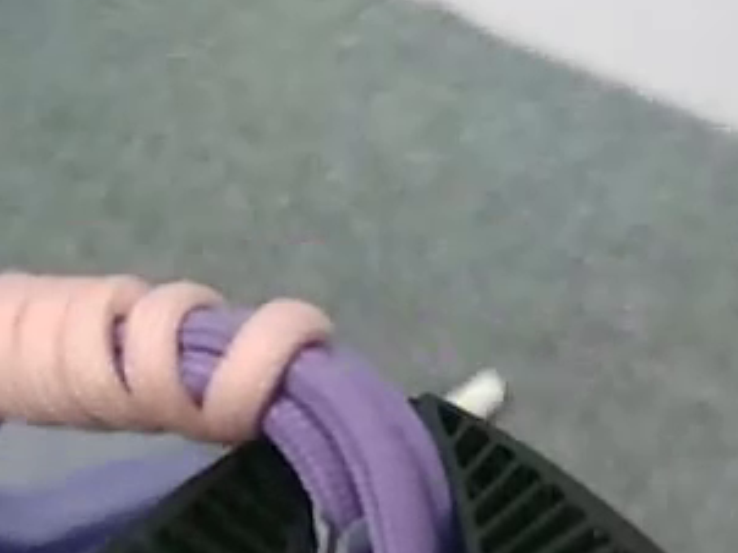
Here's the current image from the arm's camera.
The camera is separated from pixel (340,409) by 0.110 metres.
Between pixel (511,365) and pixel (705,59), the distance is 0.194 metres.
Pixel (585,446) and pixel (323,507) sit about 0.252 metres from each other.
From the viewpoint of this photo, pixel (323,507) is 0.108 metres away.
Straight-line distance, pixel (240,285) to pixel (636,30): 0.224 metres.
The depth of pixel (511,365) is 0.371 metres.
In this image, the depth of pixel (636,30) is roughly 0.490 metres.
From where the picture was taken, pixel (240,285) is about 0.396 metres away.
